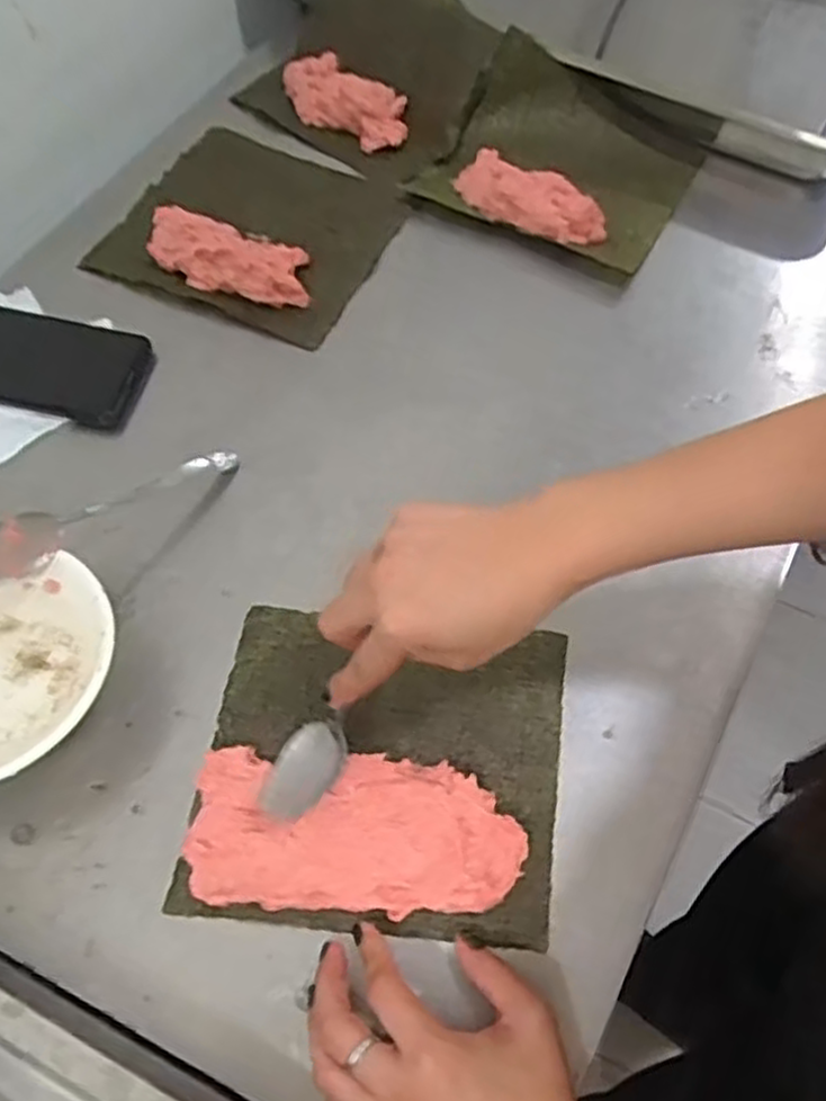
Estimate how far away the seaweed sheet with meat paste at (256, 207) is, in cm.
62.2
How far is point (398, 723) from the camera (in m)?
0.441
